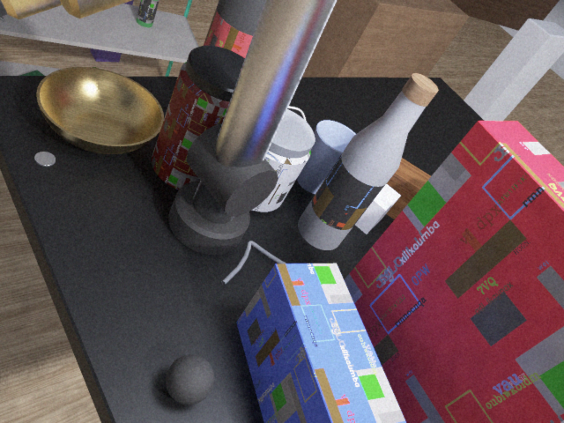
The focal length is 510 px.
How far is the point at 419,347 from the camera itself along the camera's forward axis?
0.440m

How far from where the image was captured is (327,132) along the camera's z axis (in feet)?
2.256

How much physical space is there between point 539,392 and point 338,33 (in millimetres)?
1662

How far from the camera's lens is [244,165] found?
0.481 metres

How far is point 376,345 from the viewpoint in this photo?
48.1cm

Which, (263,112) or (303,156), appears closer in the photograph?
(263,112)

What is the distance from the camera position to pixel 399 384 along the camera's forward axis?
0.463m

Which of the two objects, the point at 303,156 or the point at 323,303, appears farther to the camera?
the point at 303,156

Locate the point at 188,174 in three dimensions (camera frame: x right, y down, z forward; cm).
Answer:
(-10.5, -4.1, 57.3)

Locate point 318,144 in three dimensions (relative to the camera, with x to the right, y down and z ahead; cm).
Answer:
(4.6, -8.4, 64.5)

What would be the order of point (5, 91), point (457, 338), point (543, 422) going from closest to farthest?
1. point (543, 422)
2. point (457, 338)
3. point (5, 91)

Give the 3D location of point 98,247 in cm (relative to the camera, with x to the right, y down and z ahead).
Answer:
(-17.9, 3.5, 50.1)

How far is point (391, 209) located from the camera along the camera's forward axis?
0.727m

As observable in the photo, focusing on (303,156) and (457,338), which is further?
(303,156)

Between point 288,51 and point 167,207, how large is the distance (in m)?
0.252

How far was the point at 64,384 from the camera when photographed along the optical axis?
1.122m

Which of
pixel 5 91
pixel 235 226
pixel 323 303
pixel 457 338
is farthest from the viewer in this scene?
pixel 5 91

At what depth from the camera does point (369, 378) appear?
1.321 ft

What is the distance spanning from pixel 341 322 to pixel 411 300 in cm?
6.5

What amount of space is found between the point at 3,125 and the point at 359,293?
1.366 ft

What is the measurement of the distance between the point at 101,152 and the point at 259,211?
19.0 centimetres

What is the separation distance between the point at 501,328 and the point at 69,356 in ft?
3.432

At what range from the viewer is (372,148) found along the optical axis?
53.4cm
